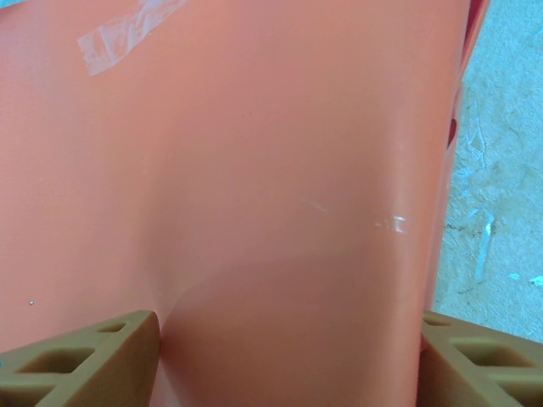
### What is the true 3D distance from the gift box at (255,170) to the spot at pixel (13,125)? Roughly is fine.
0.11 metres.

### Which is the more faraway one, the gift box at (255,170) or the spot at pixel (449,209)?
The spot at pixel (449,209).

### Compute the depth of the spot at pixel (22,190) in camera coordinates. Roughly is fine.
0.13 metres.

### What depth does the camera see the spot at pixel (347,115) at? Roughly is fine.
0.08 metres.

